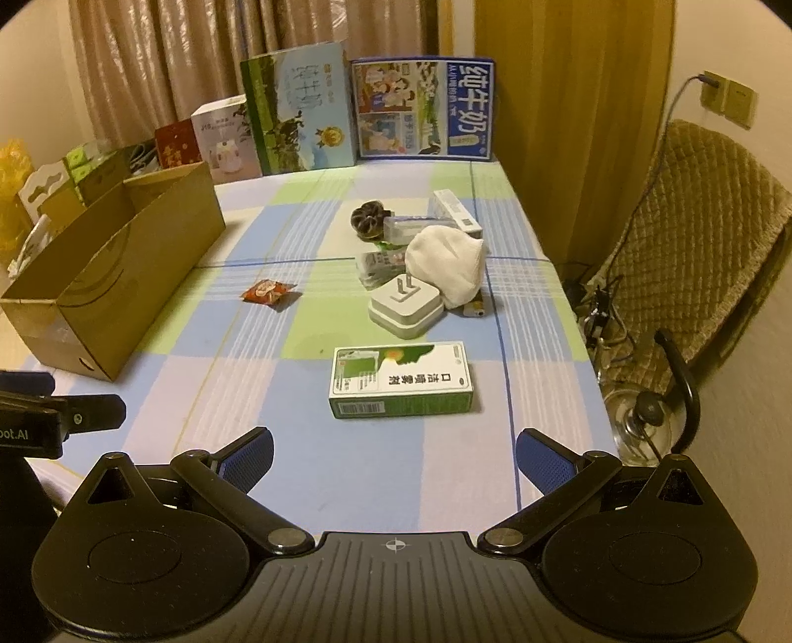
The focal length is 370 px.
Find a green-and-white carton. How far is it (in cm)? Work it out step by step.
Pixel: (401, 381)
Edges: (330, 384), (470, 377)
Size in the image = √((470 − 330)² + (384 − 377)²) = 140 px
Real size ≈ 11.8 cm
Depth = focal length × real size ÷ size in the image = 370 × 11.8 ÷ 140 = 31.2 cm
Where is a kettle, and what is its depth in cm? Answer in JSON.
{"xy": [644, 421], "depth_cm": 42.3}
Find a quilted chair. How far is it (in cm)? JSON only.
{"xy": [693, 238], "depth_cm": 56.3}
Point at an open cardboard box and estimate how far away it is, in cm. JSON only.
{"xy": [99, 292], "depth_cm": 31.5}
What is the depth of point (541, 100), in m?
0.67
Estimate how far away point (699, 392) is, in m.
0.64
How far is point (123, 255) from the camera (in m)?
0.34
